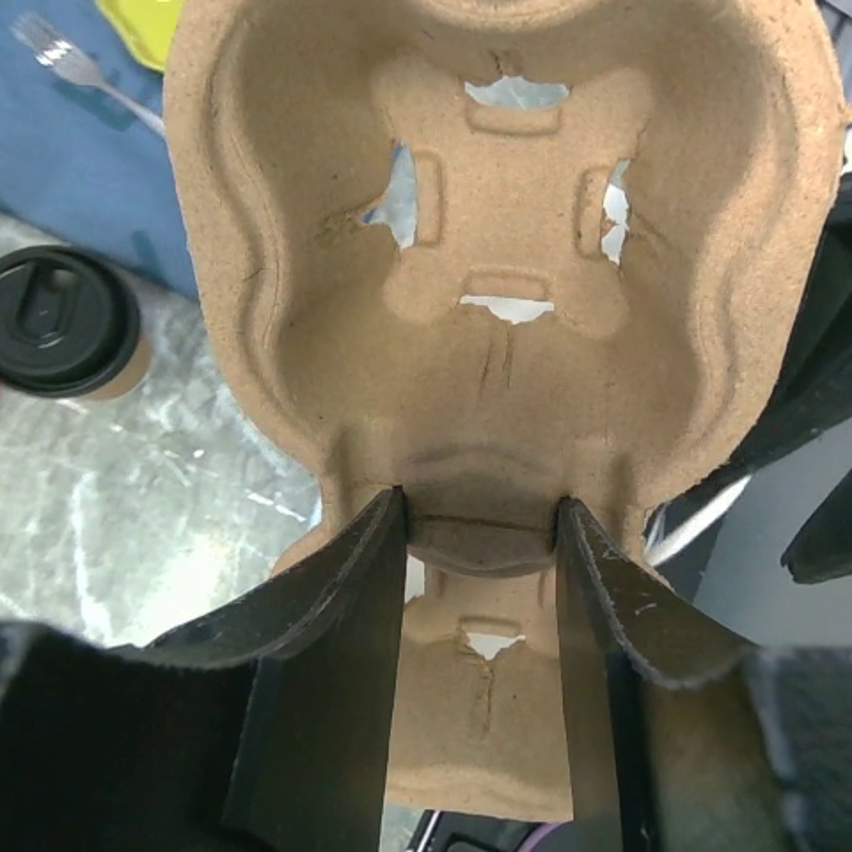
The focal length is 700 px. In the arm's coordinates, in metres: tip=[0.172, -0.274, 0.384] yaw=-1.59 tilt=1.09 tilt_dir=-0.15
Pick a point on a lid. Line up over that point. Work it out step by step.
Lid: pixel (52, 320)
Where the gripper would land: (486, 513)
Gap right in the image ≈ -0.193 m
Gap up in the image ≈ 0.119 m
Image right, in the arm's axes = (cos(yaw), sin(yaw)) = (cos(-1.59), sin(-1.59)) = (-0.019, -1.000)
Image up, in the arm's axes = (-sin(yaw), cos(yaw)) = (1.000, -0.019)
Move = gap right × image right + gap up × image up = -0.193 × (-0.019, -1.000) + 0.119 × (1.000, -0.019) = (0.123, 0.191) m
Goal = tip + move = (0.172, -0.274) + (0.123, 0.191) = (0.295, -0.083) m
Length of the move = √(0.123² + 0.191²) = 0.227 m
Lined up already (within 0.02 m)? 0.227 ≥ 0.02, so no
